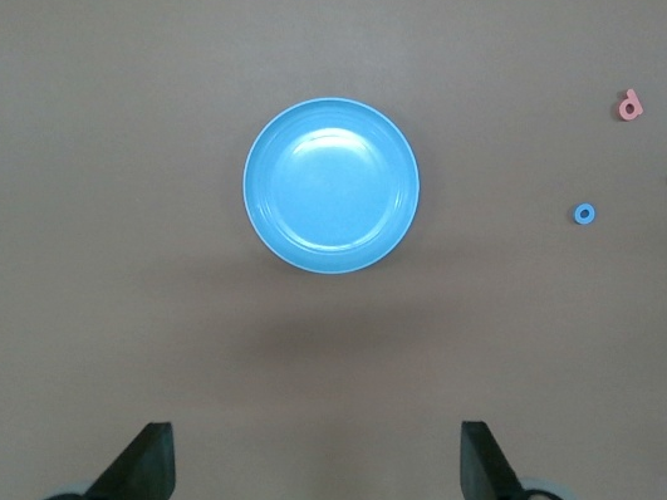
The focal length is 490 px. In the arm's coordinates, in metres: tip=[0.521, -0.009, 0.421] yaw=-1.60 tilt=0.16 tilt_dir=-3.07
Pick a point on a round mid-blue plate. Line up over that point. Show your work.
Round mid-blue plate: at (329, 182)
Going straight down, the gripper lands at: (334, 215)
Offset right in the picture ≈ -0.004 m
Offset up in the picture ≈ 0.038 m
Picture right, in the arm's axes = (cos(yaw), sin(yaw)) = (cos(-1.60), sin(-1.60)) = (-0.029, -1.000)
Picture up, in the arm's axes = (-sin(yaw), cos(yaw)) = (1.000, -0.029)
Move = offset right × picture right + offset up × picture up = -0.004 × (-0.029, -1.000) + 0.038 × (1.000, -0.029) = (0.038, 0.003) m
Goal = tip + move = (0.521, -0.009) + (0.038, 0.003) = (0.559, -0.006) m
Length of the move = √(0.038² + 0.003²) = 0.038 m
Lined up before moving (within 0.02 m)? 0.038 ≥ 0.02, so no
